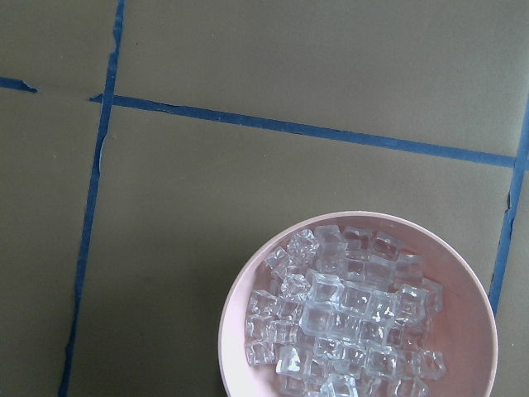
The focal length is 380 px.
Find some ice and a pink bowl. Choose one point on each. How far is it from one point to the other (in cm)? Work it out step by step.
Ice: at (259, 351), depth ≈ 33.0 cm
Pink bowl: at (464, 334), depth ≈ 30.2 cm
Gap across the image ≈ 16.4 cm
Depth gap = 33.0 − 30.2 = 2.8 cm
Total distance = √(gap across the image² + depth gap²) = √(16.4² + 2.8²) = 16.6 cm
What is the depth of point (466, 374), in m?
0.294
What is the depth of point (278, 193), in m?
0.374
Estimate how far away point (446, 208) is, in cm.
36.4
